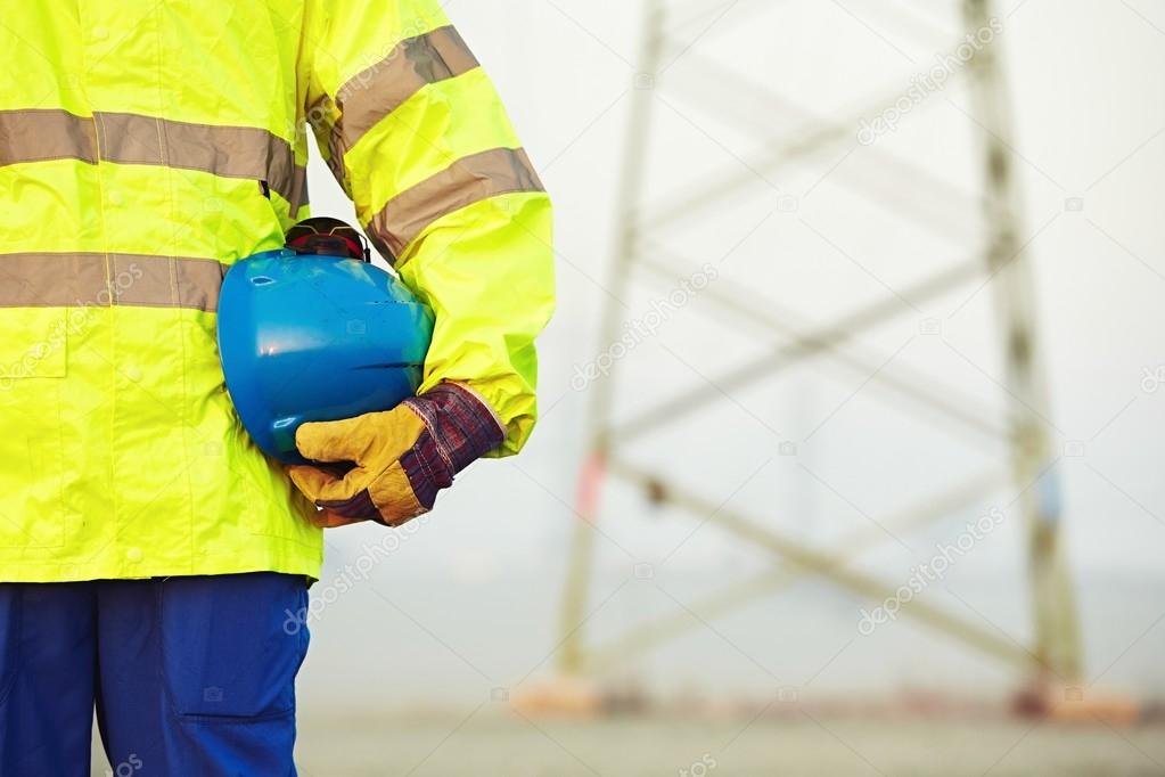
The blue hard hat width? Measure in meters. Approximately 0.21 metres.
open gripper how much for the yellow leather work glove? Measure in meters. 0.10 metres or so.
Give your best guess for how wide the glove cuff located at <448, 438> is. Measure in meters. Approximately 0.12 metres.
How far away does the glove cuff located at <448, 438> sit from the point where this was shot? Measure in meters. The glove cuff located at <448, 438> sits about 2.12 metres away.
